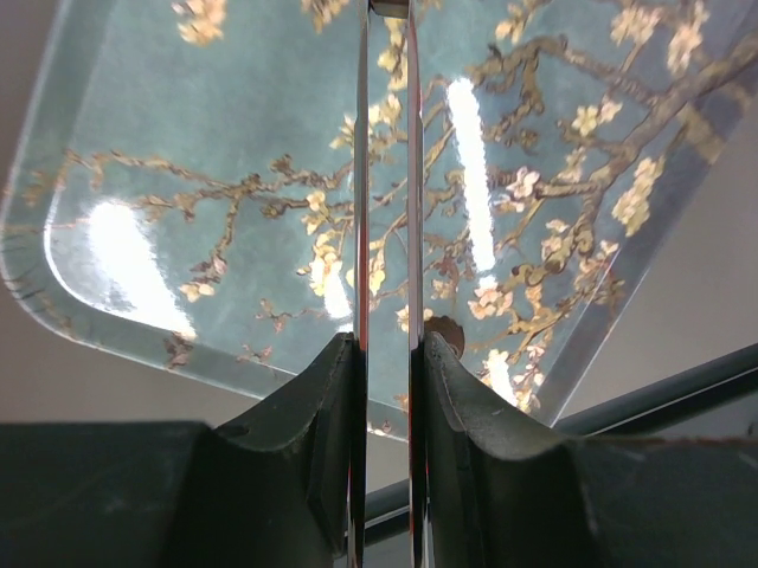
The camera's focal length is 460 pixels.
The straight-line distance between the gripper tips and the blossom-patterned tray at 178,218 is 131 mm.
